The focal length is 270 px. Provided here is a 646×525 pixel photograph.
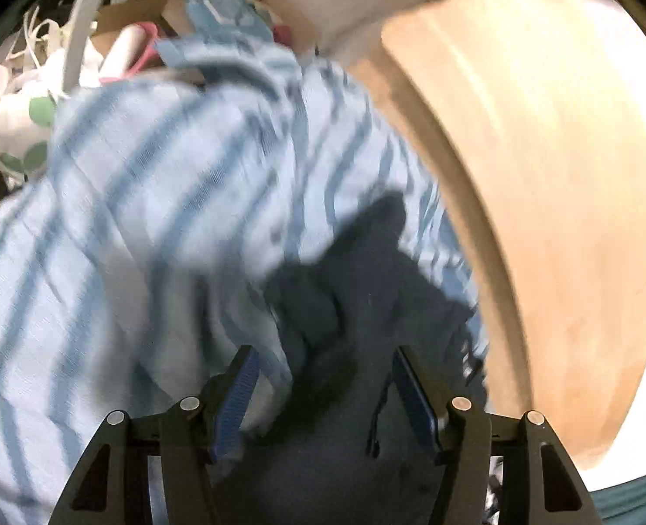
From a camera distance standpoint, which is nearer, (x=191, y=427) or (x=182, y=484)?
(x=182, y=484)

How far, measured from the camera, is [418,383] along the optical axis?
8.4 cm

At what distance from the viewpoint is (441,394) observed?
0.249 feet

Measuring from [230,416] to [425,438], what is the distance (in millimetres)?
63

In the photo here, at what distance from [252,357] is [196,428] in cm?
4.6

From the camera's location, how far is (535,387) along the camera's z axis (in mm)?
475

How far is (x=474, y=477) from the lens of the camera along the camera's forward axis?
0.131 ft

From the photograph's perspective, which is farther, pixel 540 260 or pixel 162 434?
pixel 540 260

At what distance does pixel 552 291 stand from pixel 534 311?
6.0cm

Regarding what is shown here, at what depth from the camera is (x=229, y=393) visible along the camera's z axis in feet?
0.25

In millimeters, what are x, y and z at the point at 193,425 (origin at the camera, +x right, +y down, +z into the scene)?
(-38, 47, 60)

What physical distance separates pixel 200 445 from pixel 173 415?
0.047 ft

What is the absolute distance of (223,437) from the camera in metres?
0.06

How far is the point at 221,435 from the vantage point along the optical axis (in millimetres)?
61

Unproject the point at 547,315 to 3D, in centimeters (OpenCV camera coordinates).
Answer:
(46.0, 10.2, 39.6)

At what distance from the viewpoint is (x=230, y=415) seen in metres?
0.07
